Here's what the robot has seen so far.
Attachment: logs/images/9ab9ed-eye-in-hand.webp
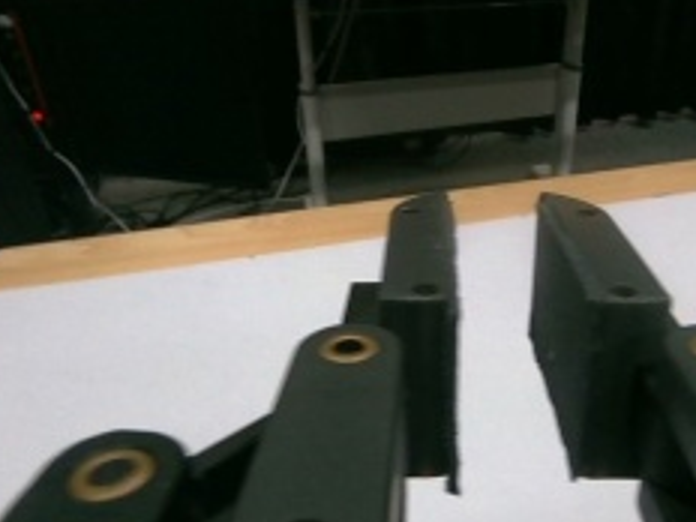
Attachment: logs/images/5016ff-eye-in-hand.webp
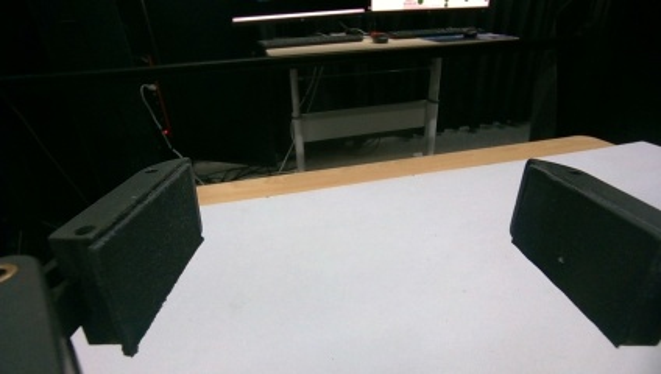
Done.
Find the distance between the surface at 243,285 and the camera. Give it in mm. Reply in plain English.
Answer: The depth of the surface at 243,285 is 304mm.
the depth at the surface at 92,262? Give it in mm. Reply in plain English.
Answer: The depth of the surface at 92,262 is 62mm.
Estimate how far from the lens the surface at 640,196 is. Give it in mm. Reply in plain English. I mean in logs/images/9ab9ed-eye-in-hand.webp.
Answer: The surface at 640,196 has a depth from the camera of 551mm.
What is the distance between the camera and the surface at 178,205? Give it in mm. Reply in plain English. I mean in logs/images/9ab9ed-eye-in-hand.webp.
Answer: From the lens, the surface at 178,205 is about 2184mm away.
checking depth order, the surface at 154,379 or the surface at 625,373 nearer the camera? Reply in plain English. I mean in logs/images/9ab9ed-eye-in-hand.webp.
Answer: Looking at the surface at 154,379 and the surface at 625,373, what sits nearer the lens is the surface at 625,373.
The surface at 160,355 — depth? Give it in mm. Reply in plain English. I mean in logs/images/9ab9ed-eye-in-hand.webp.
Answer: The surface at 160,355 appears at a camera distance of 383mm.
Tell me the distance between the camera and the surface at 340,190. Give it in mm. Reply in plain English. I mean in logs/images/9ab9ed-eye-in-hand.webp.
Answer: From the lens, the surface at 340,190 is about 2163mm away.
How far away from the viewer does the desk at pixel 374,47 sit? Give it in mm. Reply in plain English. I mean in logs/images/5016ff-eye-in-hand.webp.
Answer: The depth of the desk at pixel 374,47 is 1336mm.
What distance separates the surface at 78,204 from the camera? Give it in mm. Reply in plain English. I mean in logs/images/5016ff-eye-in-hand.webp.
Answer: The surface at 78,204 sits 1299mm from the camera.
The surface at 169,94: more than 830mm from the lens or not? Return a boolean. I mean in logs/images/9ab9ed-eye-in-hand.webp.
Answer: true
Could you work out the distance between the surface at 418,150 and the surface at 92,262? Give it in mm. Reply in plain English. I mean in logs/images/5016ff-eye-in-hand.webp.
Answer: The distance separating the surface at 418,150 and the surface at 92,262 is roughly 2387mm.
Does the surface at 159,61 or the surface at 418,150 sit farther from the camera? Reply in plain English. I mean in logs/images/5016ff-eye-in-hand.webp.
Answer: Of the surface at 159,61 and the surface at 418,150, the more remote from the camera is the surface at 418,150.
